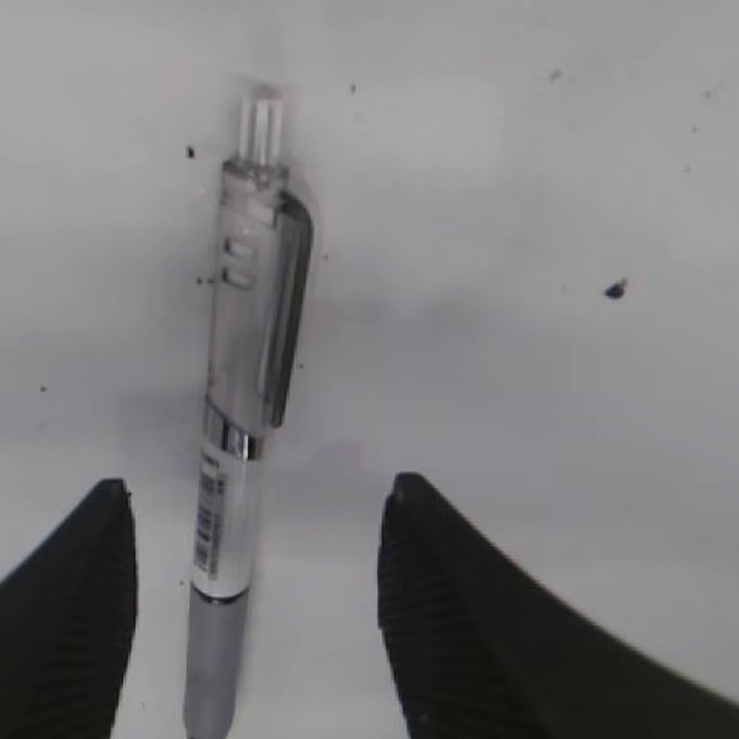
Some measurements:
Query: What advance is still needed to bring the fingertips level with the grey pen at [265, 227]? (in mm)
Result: 16
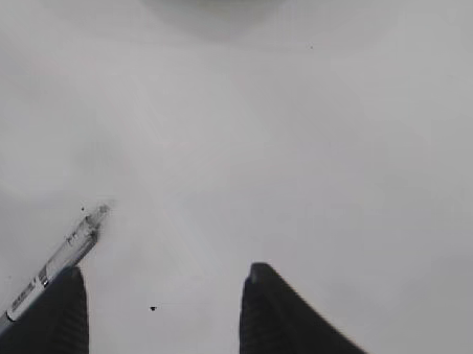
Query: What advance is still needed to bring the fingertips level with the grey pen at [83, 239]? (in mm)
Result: 177
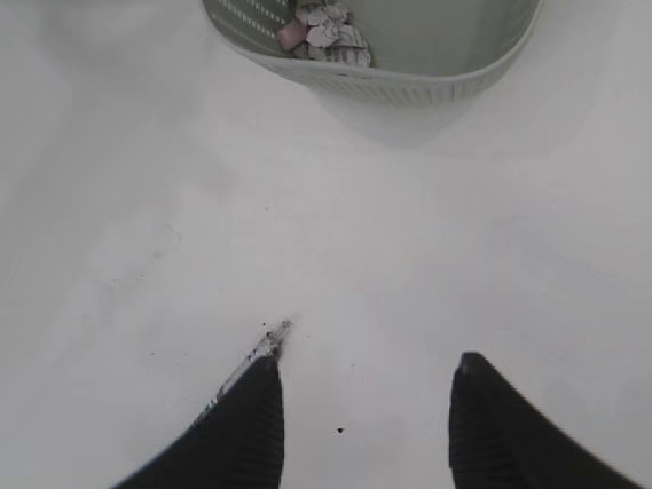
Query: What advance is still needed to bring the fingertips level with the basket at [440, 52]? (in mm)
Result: 239
